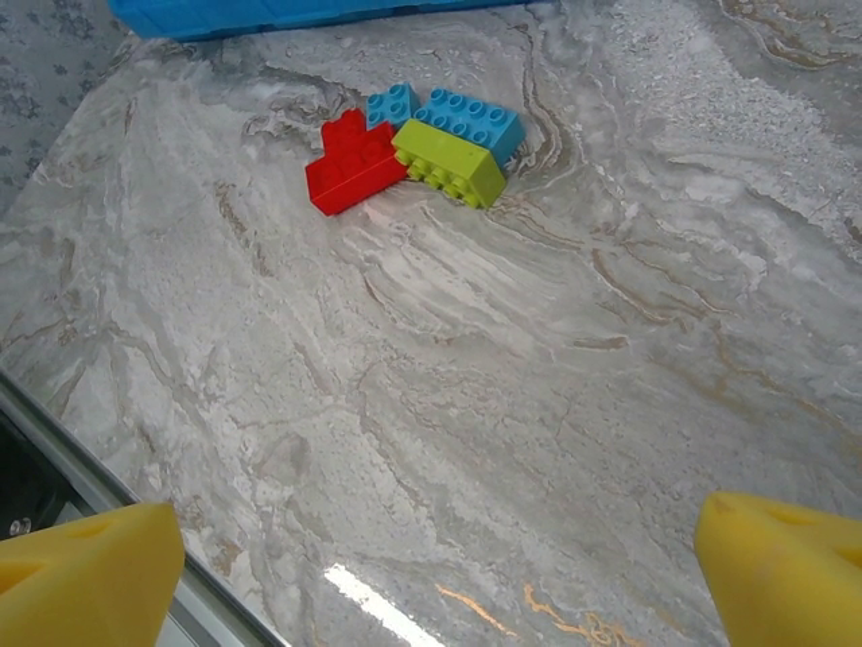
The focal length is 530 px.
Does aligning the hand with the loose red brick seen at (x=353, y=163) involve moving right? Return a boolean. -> False
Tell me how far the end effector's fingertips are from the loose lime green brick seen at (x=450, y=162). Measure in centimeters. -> 22.7 centimeters
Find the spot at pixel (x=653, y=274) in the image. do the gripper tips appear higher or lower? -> Lower
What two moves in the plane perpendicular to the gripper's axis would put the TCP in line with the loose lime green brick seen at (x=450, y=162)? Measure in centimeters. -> Right by 0.9 centimeters, up by 3.0 centimeters
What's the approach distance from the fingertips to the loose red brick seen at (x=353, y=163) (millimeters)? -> 273 millimeters
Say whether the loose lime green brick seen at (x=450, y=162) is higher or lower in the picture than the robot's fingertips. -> Higher
